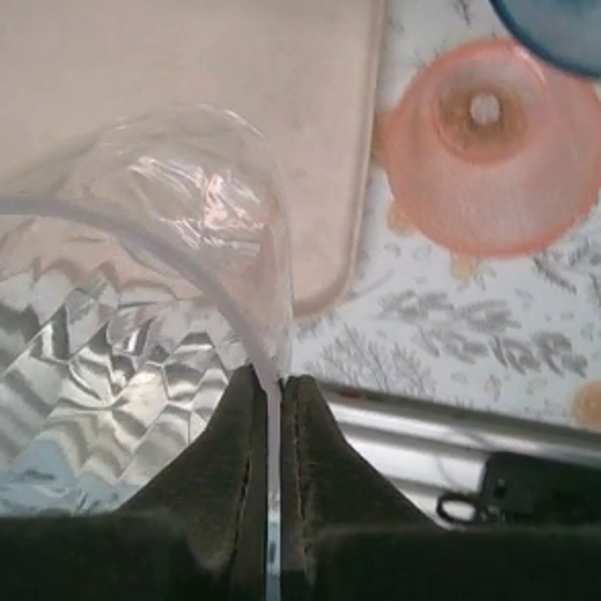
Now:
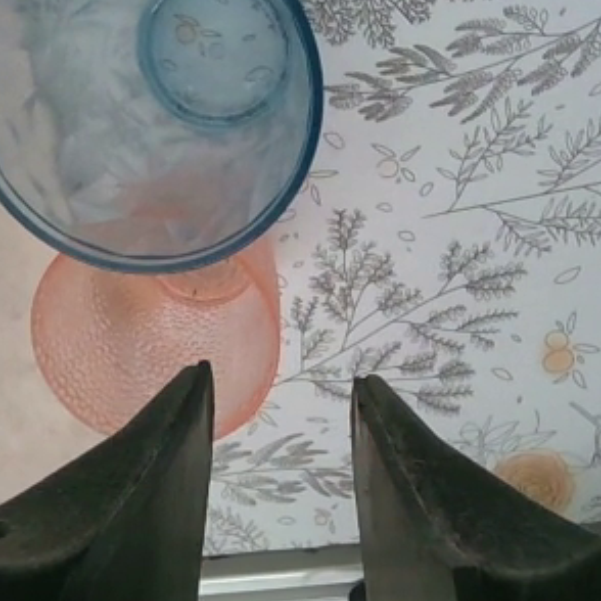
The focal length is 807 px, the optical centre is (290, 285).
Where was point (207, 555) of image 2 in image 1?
[376, 389]
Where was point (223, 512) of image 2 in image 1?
[407, 354]
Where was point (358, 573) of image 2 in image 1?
[503, 443]
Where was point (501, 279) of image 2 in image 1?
out of view
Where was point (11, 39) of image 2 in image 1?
out of view
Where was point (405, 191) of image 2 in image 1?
out of view
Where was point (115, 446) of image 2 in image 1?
on the gripper
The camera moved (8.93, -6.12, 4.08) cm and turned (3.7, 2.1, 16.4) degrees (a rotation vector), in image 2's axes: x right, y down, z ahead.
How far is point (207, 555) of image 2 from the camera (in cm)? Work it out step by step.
In image 1: (376, 389)
Lens distortion: small
Corrected for the turn = (376, 389) rotated by (-3.7, -2.1, -16.4) degrees = (381, 417)
Parallax in x = 381 - 207 = 174 px
Pixels from centre = 381 - 290 = 91 px
Depth = (focal length · move right - pixels from centre · move ahead) / parallax = (807 · 8.93 - 91 · 4.08) / 174 = (7206.51 - 371.28) / 174 = 6835.23 / 174 = 39.3 cm
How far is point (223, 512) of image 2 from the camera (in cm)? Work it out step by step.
In image 1: (407, 354)
Lens distortion: small
Corrected for the turn = (407, 354) rotated by (-3.7, -2.1, -16.4) degrees = (400, 374)
Parallax in x = 400 - 223 = 177 px
Pixels from centre = 400 - 290 = 110 px
Depth = (focal length · move right - pixels from centre · move ahead) / parallax = (807 · 8.93 - 110 · 4.08) / 177 = (7206.51 - 448.8) / 177 = 6757.71 / 177 = 38.2 cm
